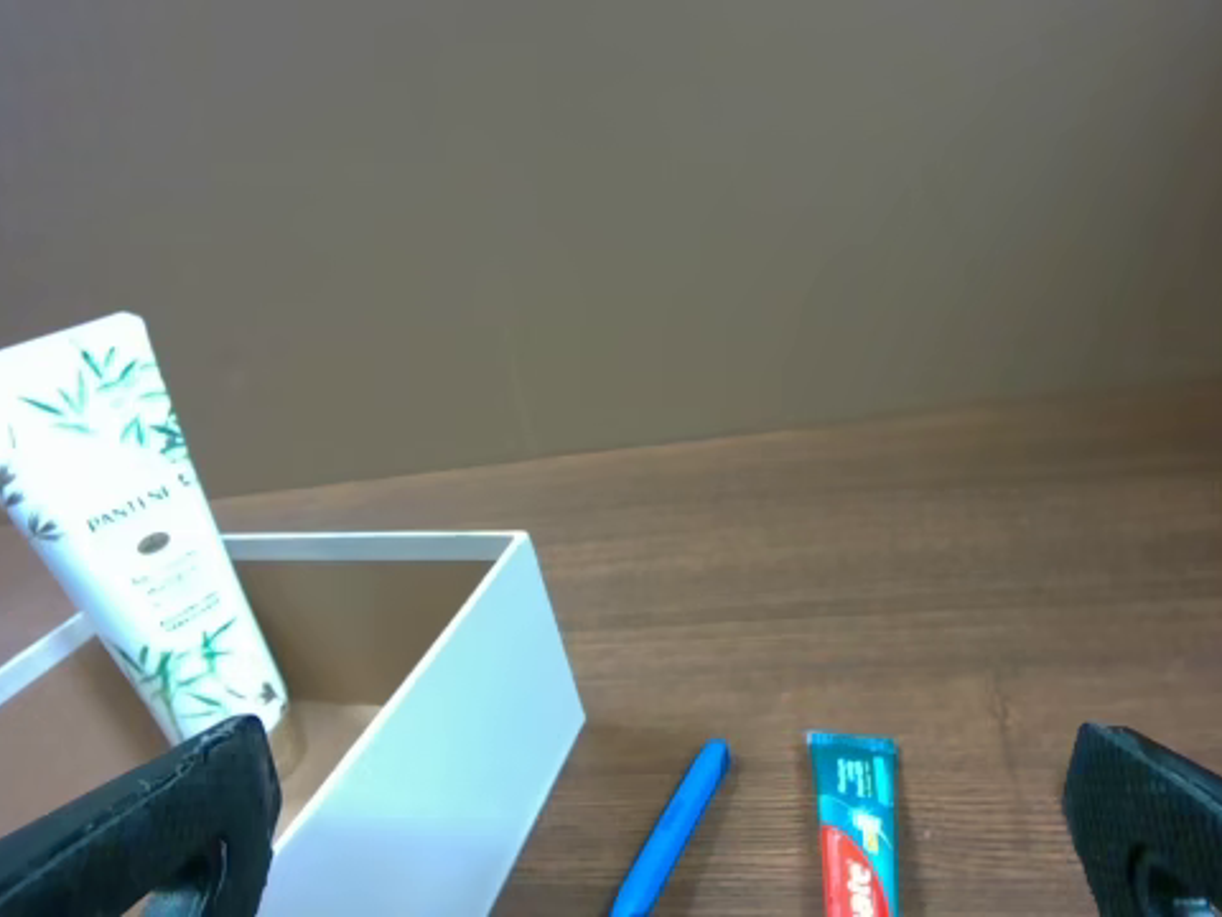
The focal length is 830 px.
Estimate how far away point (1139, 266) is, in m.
0.546
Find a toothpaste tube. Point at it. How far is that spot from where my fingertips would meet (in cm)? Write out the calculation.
Where the fingertips would meet: pixel (690, 758), depth ≈ 9.5 cm
Toothpaste tube: pixel (856, 760), depth ≈ 31.7 cm
Forward = object depth − fingertip depth = 31.7 − 9.5 = 22.2 cm
Right of the fingertips ≈ 6.3 cm
Down from the fingertips ≈ 8.3 cm
Straight-line distance = √(forward² + right² + down²) = √(22.2² + 6.3² + 8.3²) = 24.5 cm
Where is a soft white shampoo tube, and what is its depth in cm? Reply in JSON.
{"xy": [52, 411], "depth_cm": 29.6}
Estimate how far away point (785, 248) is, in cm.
56.3
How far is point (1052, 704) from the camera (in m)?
0.337
